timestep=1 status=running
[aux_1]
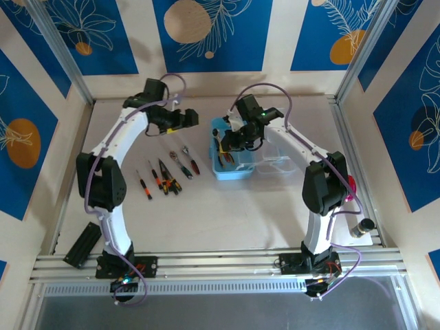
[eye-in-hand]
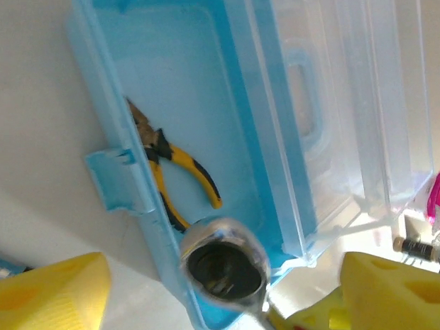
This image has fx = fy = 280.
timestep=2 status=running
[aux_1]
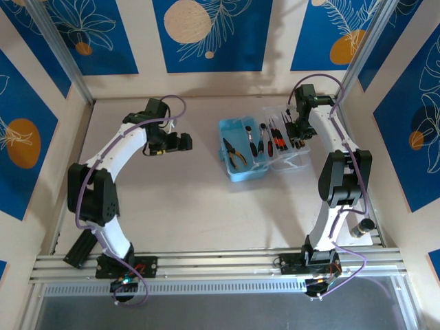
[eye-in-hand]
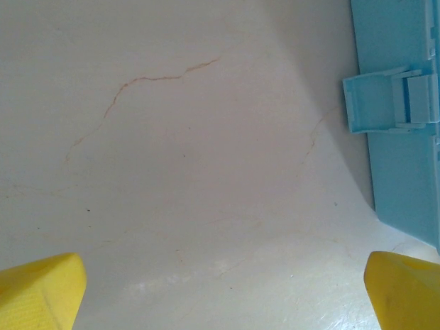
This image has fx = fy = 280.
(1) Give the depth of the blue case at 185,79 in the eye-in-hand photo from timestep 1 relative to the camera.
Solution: Maybe 10.2 inches.
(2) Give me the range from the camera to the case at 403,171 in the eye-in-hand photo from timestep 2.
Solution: 8.7 inches, roughly.
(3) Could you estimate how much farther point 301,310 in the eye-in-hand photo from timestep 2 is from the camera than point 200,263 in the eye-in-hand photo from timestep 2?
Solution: Approximately 1.6 inches.
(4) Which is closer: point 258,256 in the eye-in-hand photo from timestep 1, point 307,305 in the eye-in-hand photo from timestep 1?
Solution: Closer: point 258,256 in the eye-in-hand photo from timestep 1
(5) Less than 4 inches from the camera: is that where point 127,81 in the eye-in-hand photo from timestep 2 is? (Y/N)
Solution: N.
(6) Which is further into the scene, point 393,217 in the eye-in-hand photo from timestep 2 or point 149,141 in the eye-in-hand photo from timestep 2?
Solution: That would be point 393,217 in the eye-in-hand photo from timestep 2.
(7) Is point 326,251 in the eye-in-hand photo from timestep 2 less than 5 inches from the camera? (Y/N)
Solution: N.
